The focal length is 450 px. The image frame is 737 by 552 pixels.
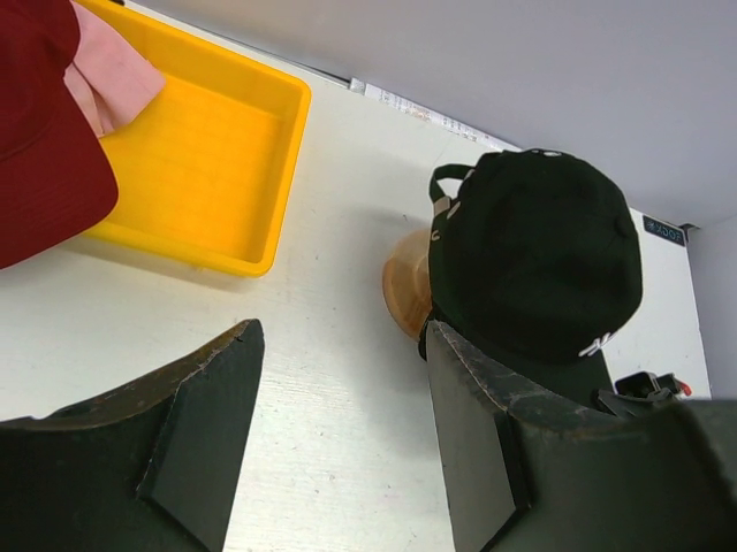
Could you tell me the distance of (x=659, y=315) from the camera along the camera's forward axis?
0.750 meters

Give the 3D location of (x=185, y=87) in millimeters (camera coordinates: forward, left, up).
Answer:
(527, 204, 226)

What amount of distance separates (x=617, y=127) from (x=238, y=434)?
2.427 ft

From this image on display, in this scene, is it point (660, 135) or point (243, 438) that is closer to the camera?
point (243, 438)

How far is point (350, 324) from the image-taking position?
1.724ft

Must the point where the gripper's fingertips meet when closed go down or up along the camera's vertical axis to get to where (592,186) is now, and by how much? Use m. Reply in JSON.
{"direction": "up", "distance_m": 0.094}

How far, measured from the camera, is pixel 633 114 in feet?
2.101

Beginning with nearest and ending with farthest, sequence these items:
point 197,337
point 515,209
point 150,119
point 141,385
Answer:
point 141,385 → point 515,209 → point 197,337 → point 150,119

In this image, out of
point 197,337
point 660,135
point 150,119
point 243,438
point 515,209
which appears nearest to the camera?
point 243,438

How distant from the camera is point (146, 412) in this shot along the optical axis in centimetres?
7.4

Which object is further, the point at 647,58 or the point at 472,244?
the point at 647,58

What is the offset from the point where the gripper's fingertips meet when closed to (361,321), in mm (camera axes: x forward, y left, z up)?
(382, -7, -31)

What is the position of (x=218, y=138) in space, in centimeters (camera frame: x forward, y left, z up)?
(52.5, 16.5, 16.5)

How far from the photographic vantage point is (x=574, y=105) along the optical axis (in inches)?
25.18

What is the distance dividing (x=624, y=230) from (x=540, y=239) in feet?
0.240

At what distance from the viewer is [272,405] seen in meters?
0.465

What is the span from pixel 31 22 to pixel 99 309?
0.246 meters

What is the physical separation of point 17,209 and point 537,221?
414 millimetres

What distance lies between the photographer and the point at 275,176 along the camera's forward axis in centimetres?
49.9

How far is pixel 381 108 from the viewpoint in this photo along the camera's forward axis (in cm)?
64.3

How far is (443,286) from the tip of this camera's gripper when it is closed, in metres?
0.273

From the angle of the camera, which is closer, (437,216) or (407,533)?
(437,216)

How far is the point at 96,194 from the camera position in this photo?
1.287 feet

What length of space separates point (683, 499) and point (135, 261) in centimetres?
49.0

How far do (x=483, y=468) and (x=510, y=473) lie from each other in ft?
0.051

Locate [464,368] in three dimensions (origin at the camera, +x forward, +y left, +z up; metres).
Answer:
(0.100, -0.023, -0.020)

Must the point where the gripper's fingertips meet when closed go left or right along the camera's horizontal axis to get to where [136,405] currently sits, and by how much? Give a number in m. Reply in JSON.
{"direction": "left", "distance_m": 0.034}
